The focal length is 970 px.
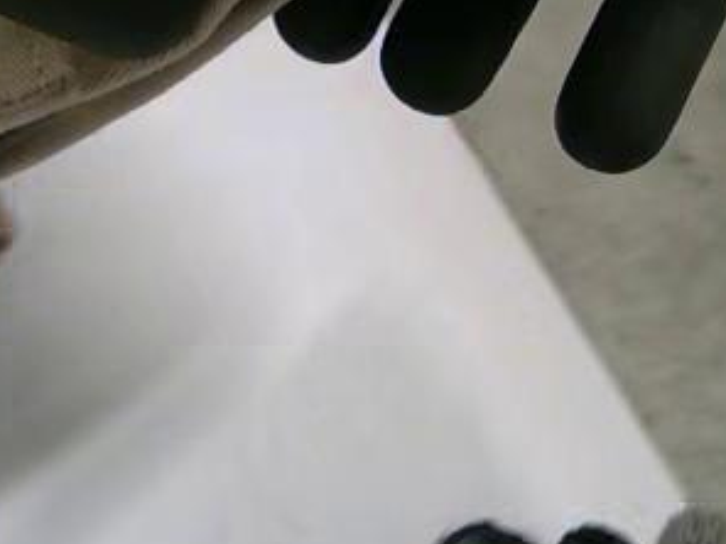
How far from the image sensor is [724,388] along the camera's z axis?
61.5 centimetres

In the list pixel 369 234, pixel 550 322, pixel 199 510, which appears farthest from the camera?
pixel 550 322

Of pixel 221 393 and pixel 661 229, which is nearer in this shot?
pixel 221 393

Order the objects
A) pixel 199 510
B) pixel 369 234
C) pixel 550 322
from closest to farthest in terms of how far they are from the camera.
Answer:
pixel 199 510 → pixel 369 234 → pixel 550 322

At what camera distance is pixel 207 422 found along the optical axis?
10.75 inches

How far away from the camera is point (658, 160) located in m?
0.588

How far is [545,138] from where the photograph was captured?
60.5 cm

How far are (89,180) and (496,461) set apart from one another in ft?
0.733

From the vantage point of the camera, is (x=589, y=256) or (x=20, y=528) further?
(x=589, y=256)

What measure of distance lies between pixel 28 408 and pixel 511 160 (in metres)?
0.441

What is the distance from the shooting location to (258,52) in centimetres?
41.5

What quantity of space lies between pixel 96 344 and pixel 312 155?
18.4 cm

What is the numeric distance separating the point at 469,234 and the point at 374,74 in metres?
0.103

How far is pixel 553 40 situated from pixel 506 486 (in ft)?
0.951

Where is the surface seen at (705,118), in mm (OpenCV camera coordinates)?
(201, -91, 571)

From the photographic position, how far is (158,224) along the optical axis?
0.295 meters

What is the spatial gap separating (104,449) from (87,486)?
0.011 meters

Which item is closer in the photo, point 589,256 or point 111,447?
point 111,447

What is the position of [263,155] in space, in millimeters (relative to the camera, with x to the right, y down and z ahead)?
(-39, -46, 375)

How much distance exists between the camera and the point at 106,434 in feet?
0.787

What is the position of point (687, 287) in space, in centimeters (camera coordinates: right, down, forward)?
(19.7, 0.8, 60.4)

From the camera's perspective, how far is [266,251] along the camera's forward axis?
341mm

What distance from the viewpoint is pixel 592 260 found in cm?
61.9
